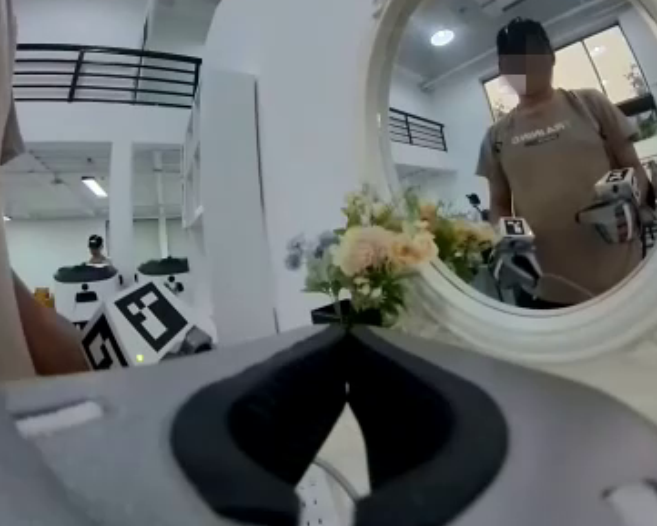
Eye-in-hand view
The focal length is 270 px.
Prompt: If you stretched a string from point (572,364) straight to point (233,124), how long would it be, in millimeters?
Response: About 1312 mm.

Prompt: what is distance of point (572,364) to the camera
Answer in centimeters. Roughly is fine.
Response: About 27 cm.

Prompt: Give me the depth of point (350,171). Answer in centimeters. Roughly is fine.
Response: About 59 cm.

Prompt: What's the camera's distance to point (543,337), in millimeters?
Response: About 294 mm.

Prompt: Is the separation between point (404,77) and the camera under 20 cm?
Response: No.

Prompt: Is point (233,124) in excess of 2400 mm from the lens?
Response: No.

